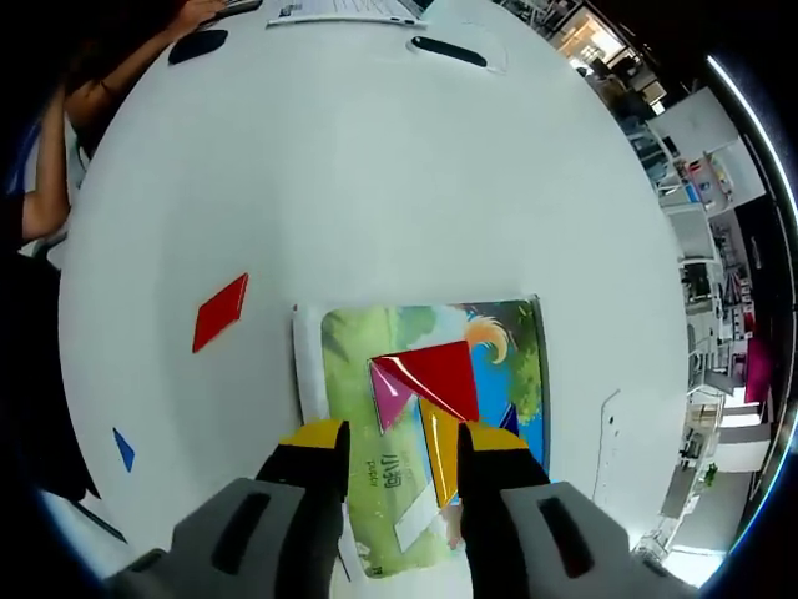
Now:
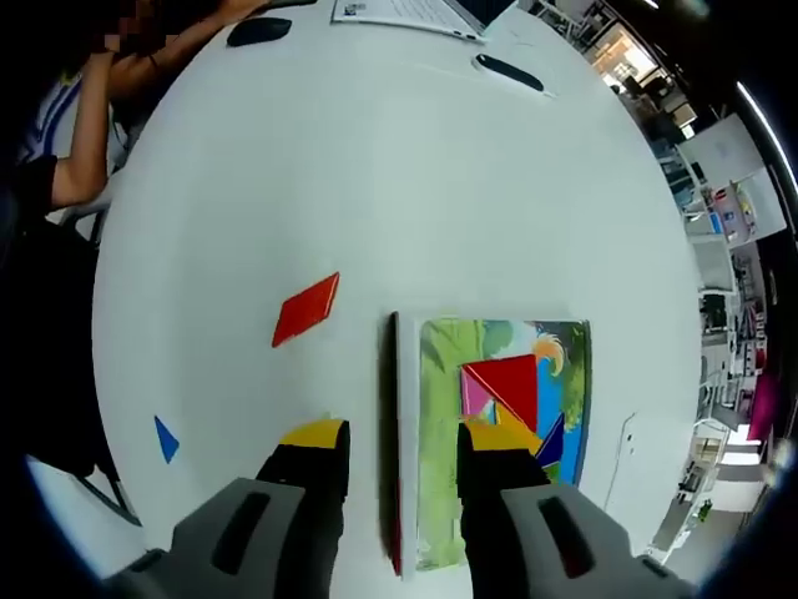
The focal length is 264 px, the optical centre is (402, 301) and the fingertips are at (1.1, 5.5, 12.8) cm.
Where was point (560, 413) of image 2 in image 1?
[510, 404]
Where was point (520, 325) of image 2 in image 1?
[445, 309]
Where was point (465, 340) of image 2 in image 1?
[374, 330]
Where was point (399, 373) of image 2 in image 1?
[300, 369]
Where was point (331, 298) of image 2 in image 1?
[241, 299]
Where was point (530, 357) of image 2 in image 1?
[461, 344]
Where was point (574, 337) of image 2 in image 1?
[520, 318]
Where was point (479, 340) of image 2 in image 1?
[391, 329]
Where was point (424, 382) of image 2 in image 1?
[329, 378]
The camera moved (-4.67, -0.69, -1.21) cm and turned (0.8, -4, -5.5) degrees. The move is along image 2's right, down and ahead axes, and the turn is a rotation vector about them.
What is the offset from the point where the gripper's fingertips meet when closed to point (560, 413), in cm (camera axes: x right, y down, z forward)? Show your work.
Match in image 1: (510, 404)
Lens distortion: too large to triangulate
Estimated depth: about 16.9 cm
Right of the camera: about 12.6 cm
Down from the camera: about 9.0 cm
Offset = (right, down, depth) - fingertips = (12.6, 9.0, 16.9) - (1.1, 5.5, 12.8) = (11.5, 3.5, 4.1) cm
Between the fingers? no
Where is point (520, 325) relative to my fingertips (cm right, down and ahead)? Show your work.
Match in image 1: (445, 309)
Lens distortion: too large to triangulate
Estimated depth: about 17.4 cm
Right of the camera: about 8.4 cm
Down from the camera: about 1.7 cm
Offset = (right, down, depth) - fingertips = (8.4, 1.7, 17.4) - (1.1, 5.5, 12.8) = (7.3, -3.8, 4.6) cm
Between the fingers? no
